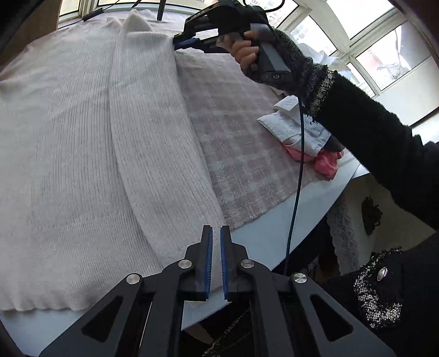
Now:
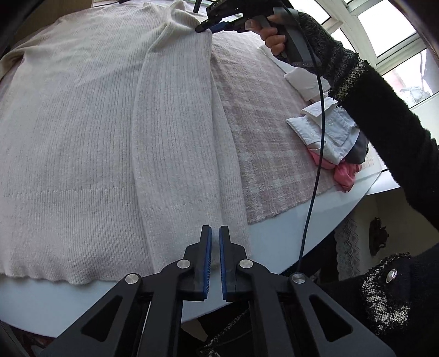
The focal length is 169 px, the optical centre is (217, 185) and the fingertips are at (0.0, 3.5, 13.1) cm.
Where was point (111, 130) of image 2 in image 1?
[84, 163]
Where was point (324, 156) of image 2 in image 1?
[303, 148]
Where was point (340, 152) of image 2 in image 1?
[318, 142]
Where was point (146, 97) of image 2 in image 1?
[119, 121]
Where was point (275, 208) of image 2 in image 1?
[253, 212]
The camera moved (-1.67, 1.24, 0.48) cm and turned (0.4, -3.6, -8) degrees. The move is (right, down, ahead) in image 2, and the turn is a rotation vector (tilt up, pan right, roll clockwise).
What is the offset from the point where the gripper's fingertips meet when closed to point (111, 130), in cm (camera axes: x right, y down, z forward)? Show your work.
Match in image 1: (84, 163)
Lens distortion: significant, but it mostly cancels in the depth
Without the rotation = (84, 163) rotated by (-0.4, 3.6, 8) degrees = (105, 148)
Parallax in y = 148 - 130 = 18 px
Pixels from centre = 148 - 185 = -37 px
Depth = (focal length * move down - pixels from centre * move ahead) / parallax = (169 * 1.24 - (-37) * 0.48) / 18 = (209.56 - (-17.76)) / 18 = 227.32 / 18 = 12.6 cm
Right of the camera ~ -9.5 cm
Down from the camera ~ -5.0 cm
From the fingertips = (right, down, depth) - fingertips = (-9.5, -5.0, 12.6) - (0.0, 3.5, 13.1) = (-9.5, -8.5, -0.5) cm
Between the fingers? no
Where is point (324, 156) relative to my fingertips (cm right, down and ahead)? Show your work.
Match in image 1: (303, 148)
Lens distortion: too large to triangulate
Depth by eye ~ 23.6 cm
Right of the camera ~ 17.8 cm
Down from the camera ~ -4.9 cm
From the fingertips = (right, down, depth) - fingertips = (17.8, -4.9, 23.6) - (0.0, 3.5, 13.1) = (17.8, -8.4, 10.5) cm
Between the fingers? no
